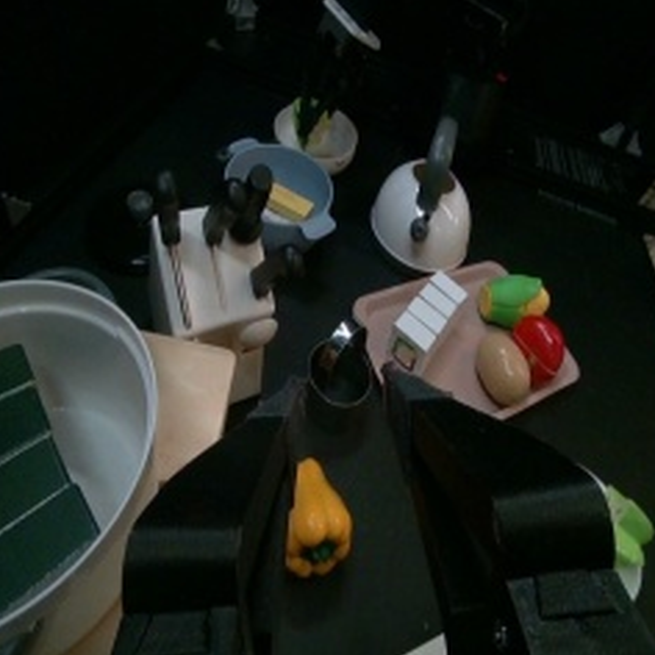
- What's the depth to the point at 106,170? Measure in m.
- 0.574 m
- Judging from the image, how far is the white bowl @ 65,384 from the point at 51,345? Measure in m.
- 0.020 m
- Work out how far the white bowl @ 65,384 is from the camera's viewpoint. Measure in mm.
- 260 mm
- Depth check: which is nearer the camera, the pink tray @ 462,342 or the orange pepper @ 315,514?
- The orange pepper
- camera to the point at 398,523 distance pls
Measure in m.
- 0.372 m
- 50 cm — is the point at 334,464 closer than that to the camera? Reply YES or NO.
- YES
